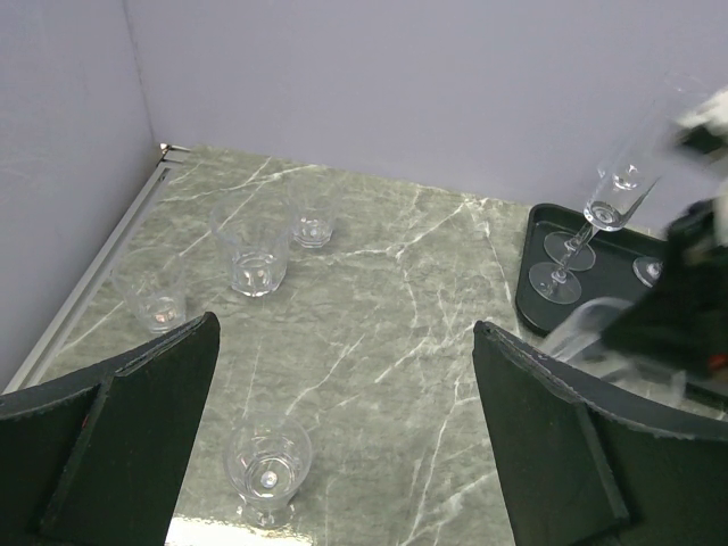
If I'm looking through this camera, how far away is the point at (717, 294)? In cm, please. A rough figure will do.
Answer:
About 25 centimetres from the camera.
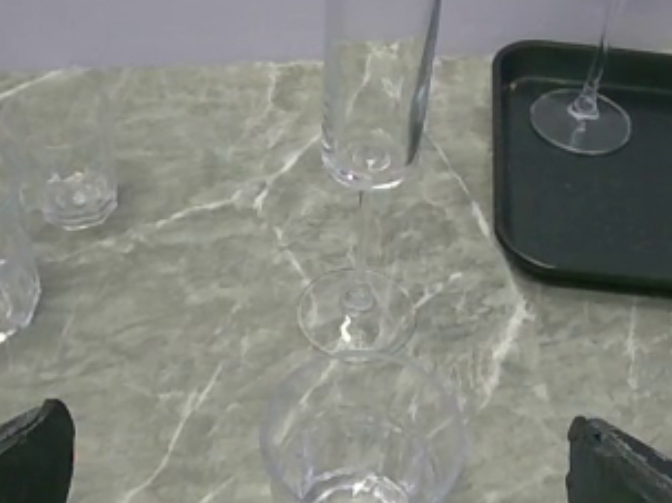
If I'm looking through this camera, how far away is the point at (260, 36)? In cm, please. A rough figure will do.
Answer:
About 67 centimetres from the camera.
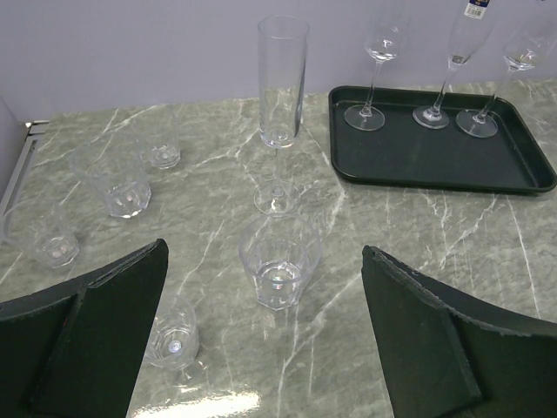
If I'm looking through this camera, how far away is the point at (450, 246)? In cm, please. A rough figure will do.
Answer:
About 46 centimetres from the camera.
